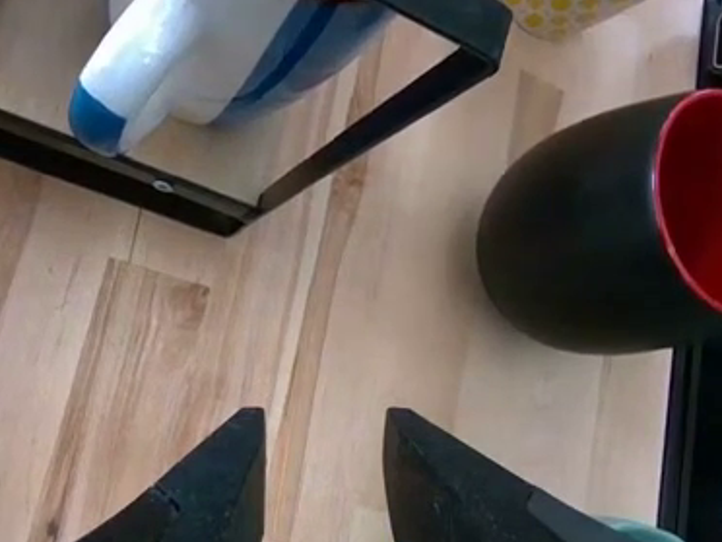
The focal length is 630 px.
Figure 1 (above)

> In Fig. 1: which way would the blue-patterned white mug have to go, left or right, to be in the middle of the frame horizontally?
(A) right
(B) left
A
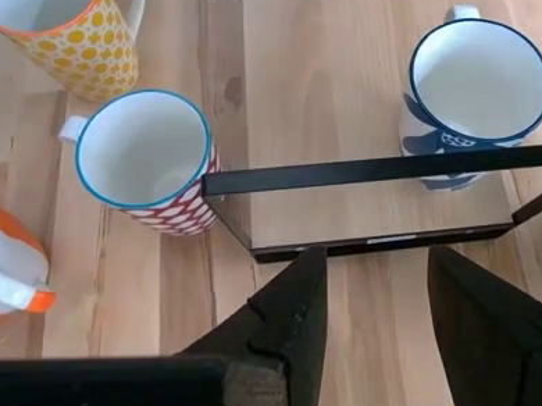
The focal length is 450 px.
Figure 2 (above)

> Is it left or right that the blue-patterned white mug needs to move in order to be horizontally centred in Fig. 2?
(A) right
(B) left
B
